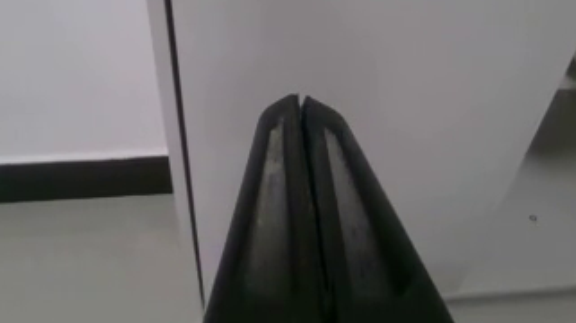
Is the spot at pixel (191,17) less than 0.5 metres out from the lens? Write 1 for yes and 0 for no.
1
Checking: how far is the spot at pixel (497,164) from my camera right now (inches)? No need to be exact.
16
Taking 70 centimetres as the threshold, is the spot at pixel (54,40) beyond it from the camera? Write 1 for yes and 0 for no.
0
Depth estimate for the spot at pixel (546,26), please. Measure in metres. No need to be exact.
0.32
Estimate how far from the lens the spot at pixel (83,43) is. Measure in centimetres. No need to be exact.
59
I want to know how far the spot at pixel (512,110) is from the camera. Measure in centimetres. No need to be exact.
37
